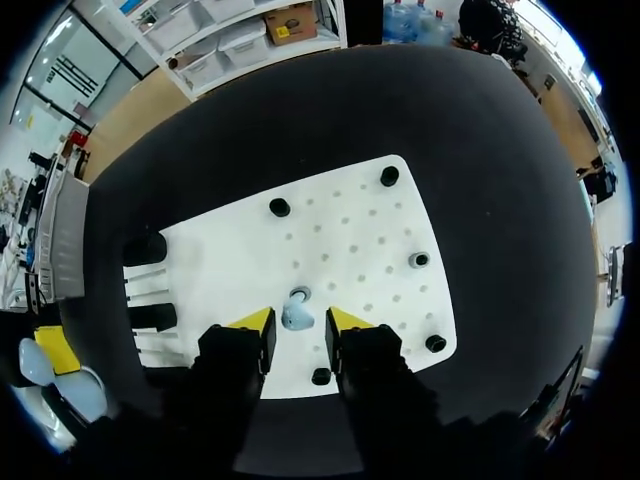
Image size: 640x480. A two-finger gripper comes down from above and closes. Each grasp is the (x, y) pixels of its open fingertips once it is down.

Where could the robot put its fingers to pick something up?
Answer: [[273, 310], [331, 302]]

